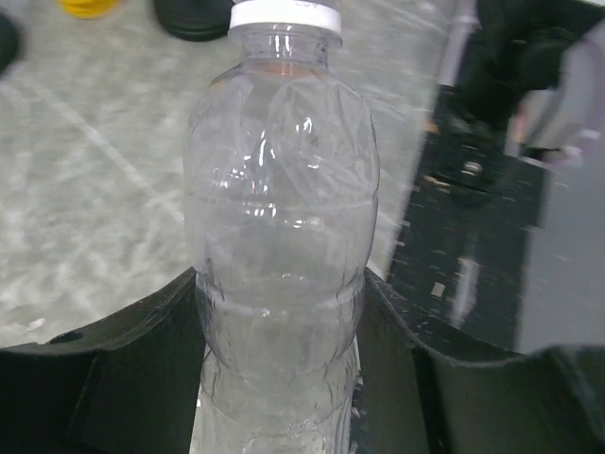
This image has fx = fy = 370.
Question: hey which is further back, the spot at column 411, row 273 or the spot at column 265, row 280
Answer: the spot at column 411, row 273

Question: When you look at this picture and think about how far things are from the camera, which would you say is nearer, the spot at column 483, row 209 or the spot at column 313, row 199?
Answer: the spot at column 313, row 199

Question: Is it the spot at column 28, row 78 or the spot at column 241, row 379 that's farther from the camera?
Answer: the spot at column 28, row 78

Question: Let me know the depth of the spot at column 515, row 339.
Answer: roughly 301mm

